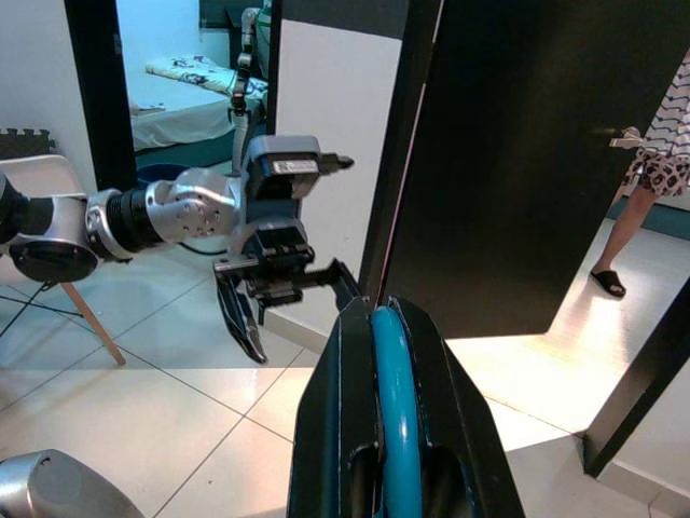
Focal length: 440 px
Please report the distance between the lens and the spot at x=276, y=273. Tell me briefly.
That's 34.1 cm.
Please report the distance between the lens and the spot at x=633, y=139. Tell me briefly.
That's 121.2 cm.
Please report the distance between the lens and the spot at x=27, y=220. Tell me briefly.
That's 36.8 cm.
Please report the distance between the lens and the spot at x=183, y=485. Tell me briefly.
That's 104.7 cm.
Please report the distance between the lens and the spot at x=595, y=472. Tell me briefly.
That's 114.9 cm.
Please report the distance between the lens and the spot at x=107, y=241. Tell me briefly.
That's 38.8 cm.
